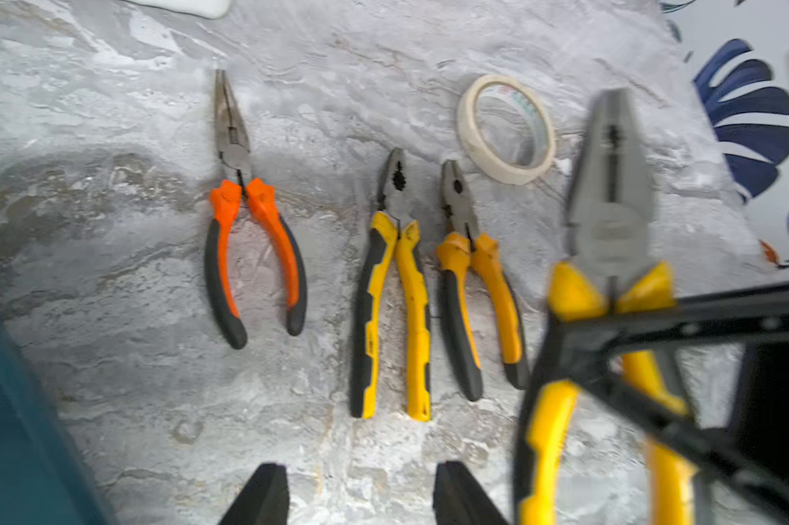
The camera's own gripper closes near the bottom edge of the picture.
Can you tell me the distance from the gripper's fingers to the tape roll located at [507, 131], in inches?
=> It's 13.2 inches.
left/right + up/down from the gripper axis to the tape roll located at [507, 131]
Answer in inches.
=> It's 5.3 inches to the right and 1.4 inches up in the gripper's frame.
